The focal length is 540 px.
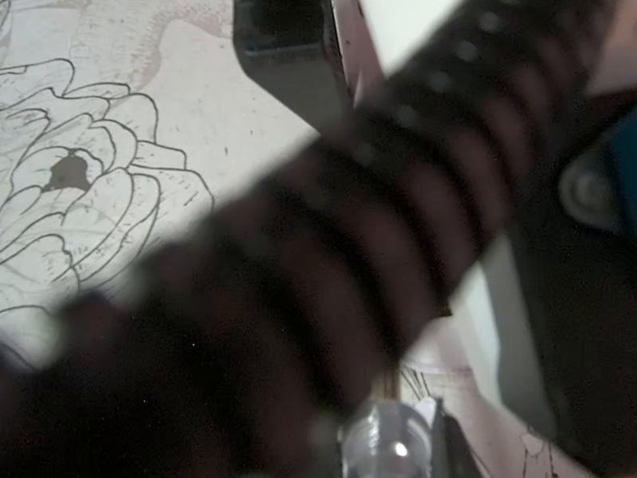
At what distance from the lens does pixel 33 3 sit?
0.22m

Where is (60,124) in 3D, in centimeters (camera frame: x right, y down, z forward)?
(-9.2, -4.0, 20.2)

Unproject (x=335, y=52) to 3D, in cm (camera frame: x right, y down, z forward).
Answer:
(0.4, -3.9, 11.6)

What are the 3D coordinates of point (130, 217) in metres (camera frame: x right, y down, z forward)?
(-0.062, -0.009, 0.191)

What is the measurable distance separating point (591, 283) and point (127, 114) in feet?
0.61

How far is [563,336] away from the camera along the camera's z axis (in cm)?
4.6

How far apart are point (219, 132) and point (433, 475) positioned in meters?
0.14

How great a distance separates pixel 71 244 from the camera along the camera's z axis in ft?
0.63

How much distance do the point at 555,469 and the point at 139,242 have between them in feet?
0.47

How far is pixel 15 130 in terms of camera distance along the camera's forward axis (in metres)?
0.20

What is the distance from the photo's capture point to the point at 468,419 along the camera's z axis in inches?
6.42

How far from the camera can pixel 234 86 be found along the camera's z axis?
19.7cm

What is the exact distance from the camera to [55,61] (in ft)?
0.69

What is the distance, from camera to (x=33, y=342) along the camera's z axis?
0.19 meters

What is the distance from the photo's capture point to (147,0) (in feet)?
0.69

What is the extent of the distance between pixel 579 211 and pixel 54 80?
0.21 meters
